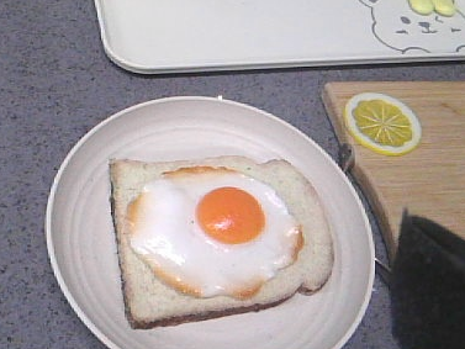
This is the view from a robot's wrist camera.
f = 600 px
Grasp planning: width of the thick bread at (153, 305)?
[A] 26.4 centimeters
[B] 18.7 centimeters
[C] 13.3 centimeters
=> [C] 13.3 centimeters
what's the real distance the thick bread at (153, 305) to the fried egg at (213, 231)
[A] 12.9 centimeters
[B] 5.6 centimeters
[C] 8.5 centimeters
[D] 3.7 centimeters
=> [B] 5.6 centimeters
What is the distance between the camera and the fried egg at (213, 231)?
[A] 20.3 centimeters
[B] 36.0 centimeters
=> [B] 36.0 centimeters
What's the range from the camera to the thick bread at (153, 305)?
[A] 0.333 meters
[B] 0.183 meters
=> [A] 0.333 meters
